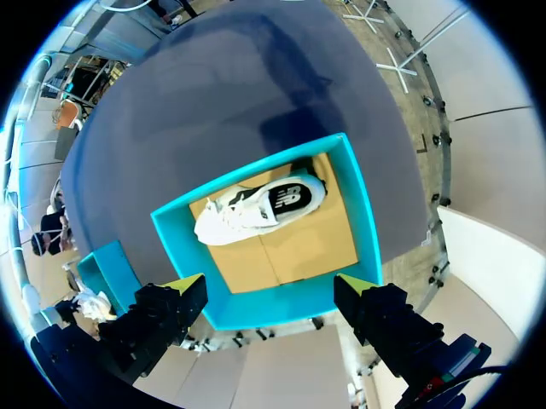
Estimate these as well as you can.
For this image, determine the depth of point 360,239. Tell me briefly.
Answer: From the lens, point 360,239 is about 34 cm away.
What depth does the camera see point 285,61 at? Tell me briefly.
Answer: Measured from the camera, point 285,61 is 34 cm away.
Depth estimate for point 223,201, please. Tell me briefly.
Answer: The range from the camera to point 223,201 is 36 cm.
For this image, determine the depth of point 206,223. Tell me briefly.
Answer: The range from the camera to point 206,223 is 36 cm.
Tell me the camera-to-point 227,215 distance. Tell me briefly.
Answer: From the viewpoint of this photo, point 227,215 is 34 cm away.
